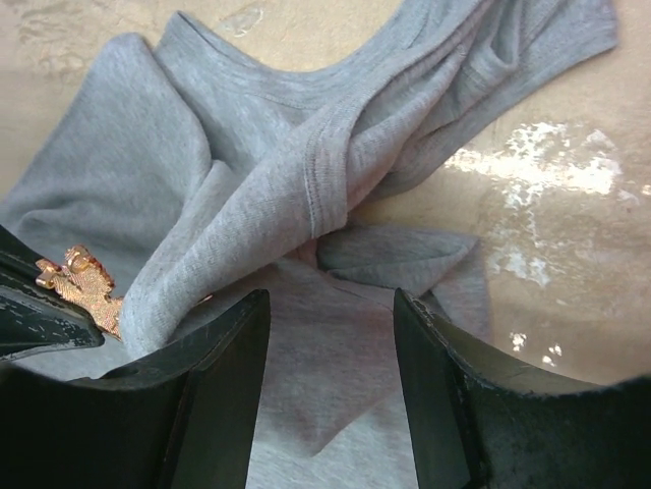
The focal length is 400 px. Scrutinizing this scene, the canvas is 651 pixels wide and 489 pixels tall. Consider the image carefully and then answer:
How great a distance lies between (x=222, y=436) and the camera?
8.7 cm

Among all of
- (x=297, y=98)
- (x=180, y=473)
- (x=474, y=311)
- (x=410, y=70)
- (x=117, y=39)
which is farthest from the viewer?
(x=117, y=39)

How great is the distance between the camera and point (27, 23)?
26.7 centimetres

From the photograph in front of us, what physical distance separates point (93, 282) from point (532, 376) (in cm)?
13.8

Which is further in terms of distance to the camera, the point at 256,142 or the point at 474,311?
the point at 256,142

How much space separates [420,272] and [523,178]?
0.065 metres

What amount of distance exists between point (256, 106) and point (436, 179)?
103mm

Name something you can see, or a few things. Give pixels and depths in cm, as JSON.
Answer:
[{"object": "brooch", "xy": [86, 286], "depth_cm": 14.1}]

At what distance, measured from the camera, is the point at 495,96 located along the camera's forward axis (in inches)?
7.31

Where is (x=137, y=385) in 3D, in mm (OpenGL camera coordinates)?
(-29, -20, -59)

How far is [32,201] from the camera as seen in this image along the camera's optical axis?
0.915 feet

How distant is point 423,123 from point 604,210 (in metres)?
0.090

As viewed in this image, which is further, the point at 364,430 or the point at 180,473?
the point at 364,430

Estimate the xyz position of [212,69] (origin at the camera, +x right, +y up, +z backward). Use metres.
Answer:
(-0.068, 0.101, -0.223)

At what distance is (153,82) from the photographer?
22.5 cm

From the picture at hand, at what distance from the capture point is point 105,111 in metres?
0.243

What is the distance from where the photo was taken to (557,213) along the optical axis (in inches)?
7.19

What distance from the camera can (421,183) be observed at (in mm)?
200
